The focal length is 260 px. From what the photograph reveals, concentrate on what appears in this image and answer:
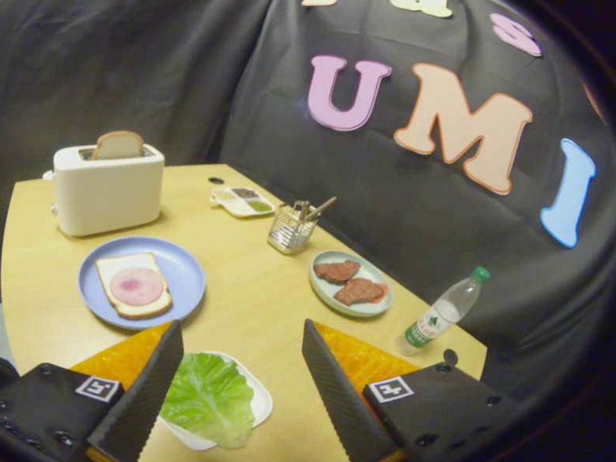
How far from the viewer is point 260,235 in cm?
61.5

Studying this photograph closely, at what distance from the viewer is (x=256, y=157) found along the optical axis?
969 mm

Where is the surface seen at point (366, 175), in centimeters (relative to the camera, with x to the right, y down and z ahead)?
(17.6, -18.2, 72.3)

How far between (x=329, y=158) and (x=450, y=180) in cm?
38.4

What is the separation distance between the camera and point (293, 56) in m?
0.715

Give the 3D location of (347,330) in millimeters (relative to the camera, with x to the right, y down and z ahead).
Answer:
(80, 209, 443)

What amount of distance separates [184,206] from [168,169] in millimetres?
301

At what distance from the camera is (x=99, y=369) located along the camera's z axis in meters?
0.062

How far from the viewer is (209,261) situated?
0.468 metres

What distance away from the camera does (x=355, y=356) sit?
10.5cm

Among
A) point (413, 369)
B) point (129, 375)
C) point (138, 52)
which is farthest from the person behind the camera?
point (138, 52)

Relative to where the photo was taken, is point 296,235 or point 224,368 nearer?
point 224,368

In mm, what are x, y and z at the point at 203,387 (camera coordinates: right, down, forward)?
(-114, 224, 241)

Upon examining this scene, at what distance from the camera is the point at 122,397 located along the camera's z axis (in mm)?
51

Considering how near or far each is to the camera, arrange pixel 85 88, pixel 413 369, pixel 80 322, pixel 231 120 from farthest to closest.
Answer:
pixel 231 120 > pixel 85 88 > pixel 80 322 > pixel 413 369

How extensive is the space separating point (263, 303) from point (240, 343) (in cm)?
10.4

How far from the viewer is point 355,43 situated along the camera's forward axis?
1.894 feet

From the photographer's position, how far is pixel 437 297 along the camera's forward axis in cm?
65.7

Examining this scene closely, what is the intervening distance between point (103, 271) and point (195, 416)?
28.1cm

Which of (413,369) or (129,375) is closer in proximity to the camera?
(129,375)

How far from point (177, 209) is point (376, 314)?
53.3 cm

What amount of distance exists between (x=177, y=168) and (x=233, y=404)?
0.865 m
